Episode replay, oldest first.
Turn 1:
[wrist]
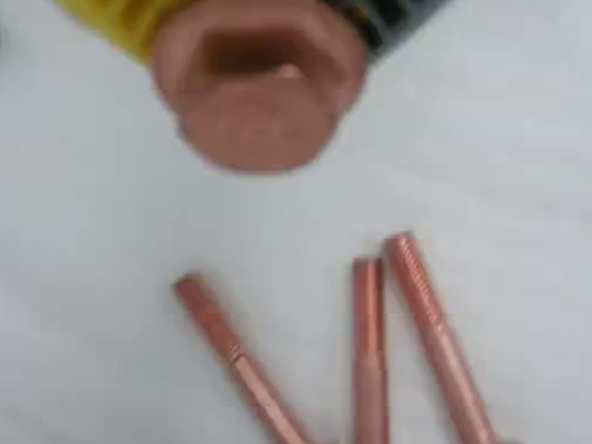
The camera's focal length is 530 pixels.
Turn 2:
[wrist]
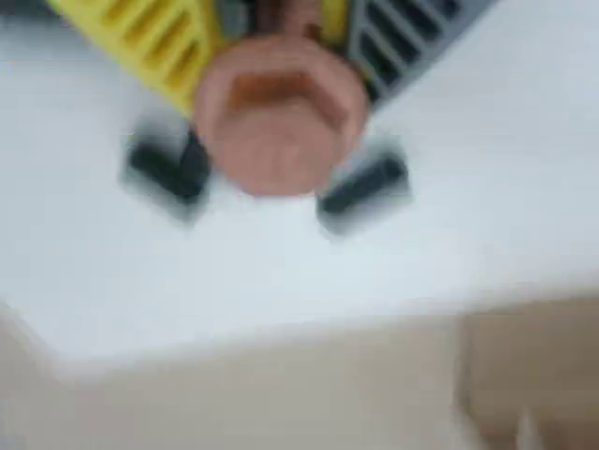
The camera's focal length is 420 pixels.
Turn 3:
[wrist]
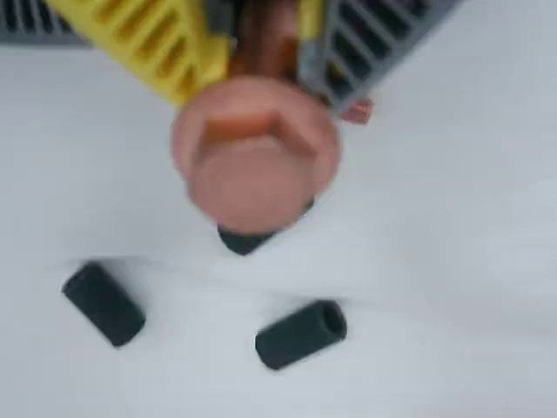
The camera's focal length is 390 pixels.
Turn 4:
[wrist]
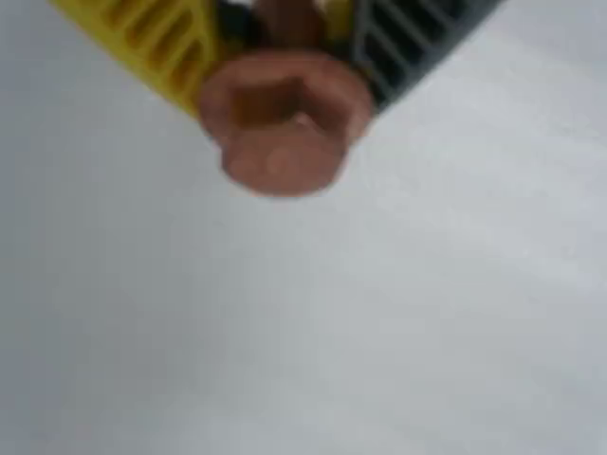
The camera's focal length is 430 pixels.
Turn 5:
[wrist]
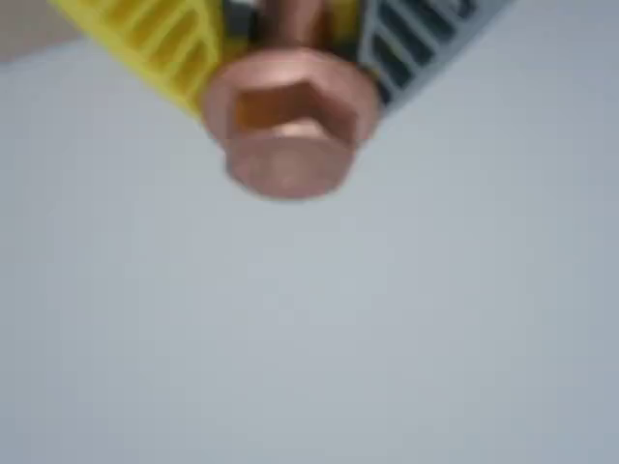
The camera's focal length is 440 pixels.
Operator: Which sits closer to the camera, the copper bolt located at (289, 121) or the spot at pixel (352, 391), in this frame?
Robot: The copper bolt located at (289, 121).
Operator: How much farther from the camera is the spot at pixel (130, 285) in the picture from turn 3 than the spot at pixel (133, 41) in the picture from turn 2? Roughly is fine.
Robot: 17 cm.
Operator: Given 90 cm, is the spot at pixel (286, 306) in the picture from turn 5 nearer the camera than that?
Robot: Yes.
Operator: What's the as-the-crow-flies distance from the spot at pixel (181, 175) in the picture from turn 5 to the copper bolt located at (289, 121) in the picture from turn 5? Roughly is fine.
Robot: 38 cm.
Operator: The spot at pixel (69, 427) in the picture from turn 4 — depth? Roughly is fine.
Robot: 20 cm.
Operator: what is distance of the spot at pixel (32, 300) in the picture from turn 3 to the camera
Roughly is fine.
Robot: 24 cm.
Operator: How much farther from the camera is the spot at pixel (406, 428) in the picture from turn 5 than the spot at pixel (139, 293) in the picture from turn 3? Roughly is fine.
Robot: 18 cm.
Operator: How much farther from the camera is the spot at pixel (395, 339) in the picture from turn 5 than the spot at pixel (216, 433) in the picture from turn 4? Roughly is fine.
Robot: 21 cm.
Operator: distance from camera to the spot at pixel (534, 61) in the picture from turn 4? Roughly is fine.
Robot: 22 cm.
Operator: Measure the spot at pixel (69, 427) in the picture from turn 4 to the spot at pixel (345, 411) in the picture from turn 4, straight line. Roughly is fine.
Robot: 13 cm.
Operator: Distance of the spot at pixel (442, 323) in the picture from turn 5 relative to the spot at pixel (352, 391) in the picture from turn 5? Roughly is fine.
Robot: 11 cm.
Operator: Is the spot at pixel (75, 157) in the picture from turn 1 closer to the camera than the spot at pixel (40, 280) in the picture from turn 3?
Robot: No.
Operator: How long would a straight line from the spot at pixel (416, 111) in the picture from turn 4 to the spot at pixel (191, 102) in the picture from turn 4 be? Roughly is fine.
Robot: 16 cm.
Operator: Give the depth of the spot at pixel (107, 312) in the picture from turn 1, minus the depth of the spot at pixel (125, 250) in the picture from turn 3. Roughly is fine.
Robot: 5 cm.
